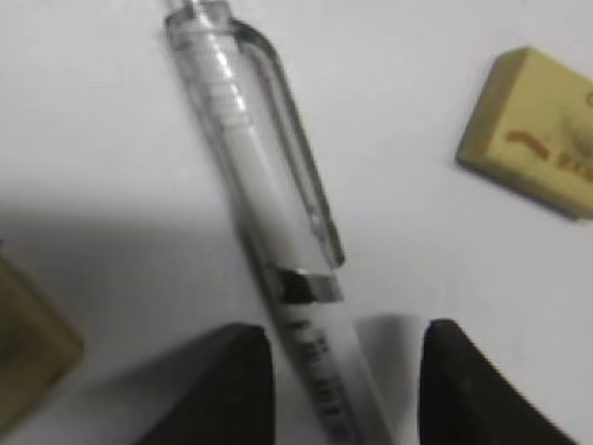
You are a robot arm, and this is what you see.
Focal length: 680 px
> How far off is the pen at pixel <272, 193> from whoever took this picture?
11.5 cm
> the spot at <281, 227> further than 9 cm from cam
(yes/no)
Yes
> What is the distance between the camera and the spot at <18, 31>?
10.8 cm
